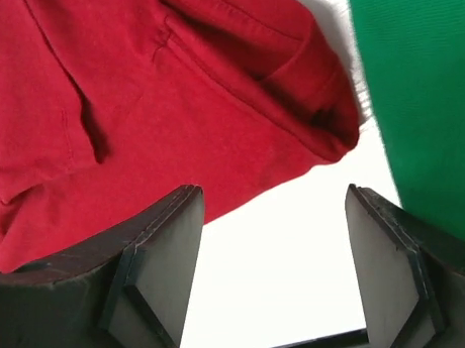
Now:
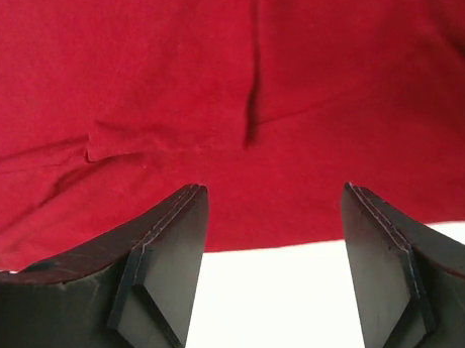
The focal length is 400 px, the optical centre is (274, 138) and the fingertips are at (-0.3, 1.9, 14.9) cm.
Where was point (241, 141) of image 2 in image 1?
[93, 156]
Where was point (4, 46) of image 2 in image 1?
out of view
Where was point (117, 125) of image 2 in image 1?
[10, 168]
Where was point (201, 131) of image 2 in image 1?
[64, 155]
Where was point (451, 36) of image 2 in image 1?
[183, 15]
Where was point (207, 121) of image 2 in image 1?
[65, 145]
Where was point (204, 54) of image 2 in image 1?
[43, 90]
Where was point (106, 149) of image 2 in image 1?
[8, 190]
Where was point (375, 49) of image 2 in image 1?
[141, 46]
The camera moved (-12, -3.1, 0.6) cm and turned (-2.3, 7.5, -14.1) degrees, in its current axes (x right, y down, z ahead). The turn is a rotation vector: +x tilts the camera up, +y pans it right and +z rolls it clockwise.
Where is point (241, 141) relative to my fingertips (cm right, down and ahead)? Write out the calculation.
Same point in image 1: (93, 156)
Lens distortion: small
Corrected for the turn = (93, 156) rotated by (2.3, -7.5, 14.1) degrees = (29, 86)
Disparity in x = 29 - 241 = -212 px
Pixels from centre = 29 - 274 = -245 px
Depth = (focal length · move right - pixels from centre · move ahead) / disparity = (400 · (-12) - (-245) · 0.6) / (-212) = (-4800 - (-147)) / (-212) = -4653 / (-212) = 21.9 cm
Right of the camera = (x - centre x) · depth / focal length = (241 - 274) · 21.9 / 400 = -1.8 cm
Down from the camera = (y - centre y) · depth / focal length = (141 - 138) · 21.9 / 400 = 0.2 cm
From the fingertips = (right, down, depth) - fingertips = (-1.8, 0.2, 21.9) - (-0.3, 1.9, 14.9) = (-1.5, -1.7, 7.0) cm
Between the fingers? no
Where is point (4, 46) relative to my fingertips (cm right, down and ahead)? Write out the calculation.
Same point in image 1: out of view, so can't triangulate
Depth by eye ≈ 26.3 cm
Right of the camera ≈ -18.1 cm
Down from the camera ≈ -6.2 cm
From the fingertips = (right, down, depth) - fingertips = (-18.1, -6.2, 26.3) - (-0.3, 1.9, 14.9) = (-17.8, -8.1, 11.4) cm
Between the fingers? no
